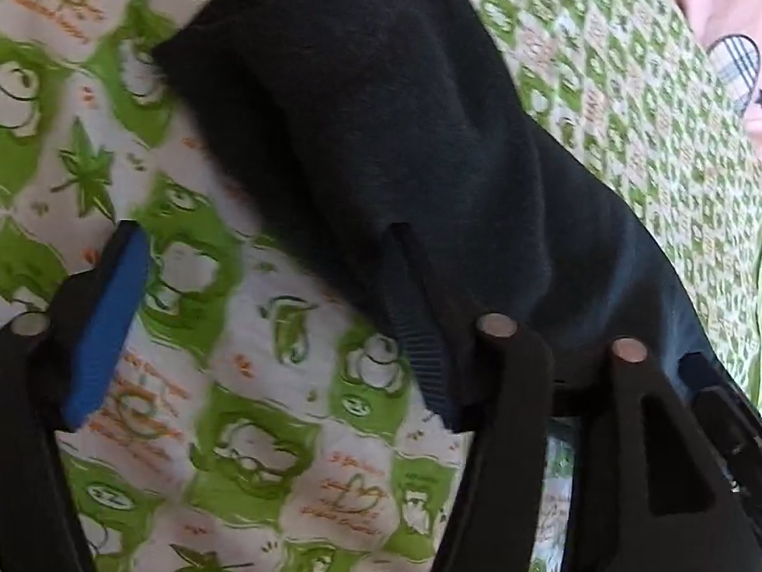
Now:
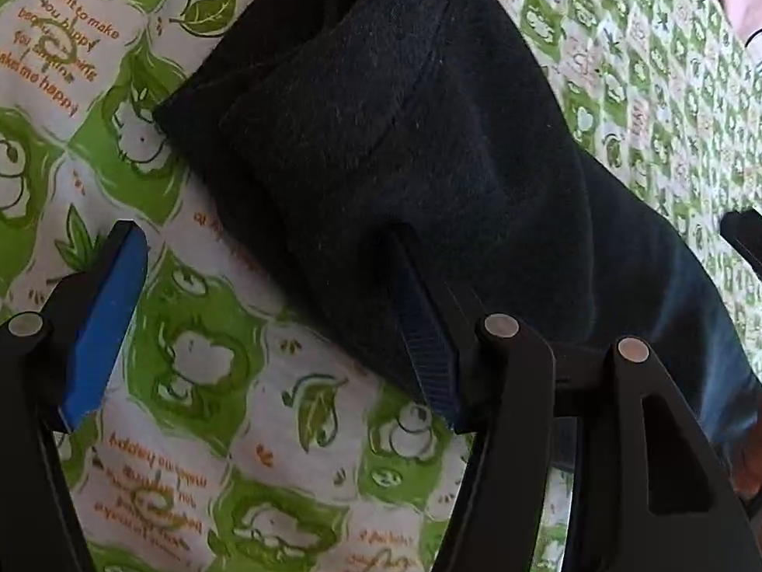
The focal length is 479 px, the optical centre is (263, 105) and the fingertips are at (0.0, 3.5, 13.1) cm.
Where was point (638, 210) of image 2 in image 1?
[589, 182]
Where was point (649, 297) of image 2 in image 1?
[603, 264]
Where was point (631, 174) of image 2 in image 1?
[585, 156]
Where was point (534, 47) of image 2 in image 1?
[491, 33]
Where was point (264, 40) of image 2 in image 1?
out of view
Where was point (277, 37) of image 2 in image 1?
out of view
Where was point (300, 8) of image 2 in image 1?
out of view
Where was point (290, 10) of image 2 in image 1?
out of view
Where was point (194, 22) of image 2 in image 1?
out of view
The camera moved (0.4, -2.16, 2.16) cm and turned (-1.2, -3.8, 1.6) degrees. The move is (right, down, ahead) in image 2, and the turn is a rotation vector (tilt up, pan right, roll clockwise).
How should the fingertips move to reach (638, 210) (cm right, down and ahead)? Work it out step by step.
Match in image 1: (589, 182)
Lens distortion: too large to triangulate
Depth ≈ 18.4 cm
Right of the camera ≈ 19.1 cm
Down from the camera ≈ 5.3 cm
From the fingertips = (right, down, depth) - fingertips = (19.1, 5.3, 18.4) - (0.0, 3.5, 13.1) = (19.1, 1.8, 5.3) cm
Would closing now pinch that exact spot? no
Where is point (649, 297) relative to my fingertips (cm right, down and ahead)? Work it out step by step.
Match in image 1: (603, 264)
Lens distortion: too large to triangulate
Depth ≈ 16.6 cm
Right of the camera ≈ 19.3 cm
Down from the camera ≈ 9.5 cm
From the fingertips = (right, down, depth) - fingertips = (19.3, 9.5, 16.6) - (0.0, 3.5, 13.1) = (19.3, 6.0, 3.5) cm
Would closing now pinch that exact spot? no
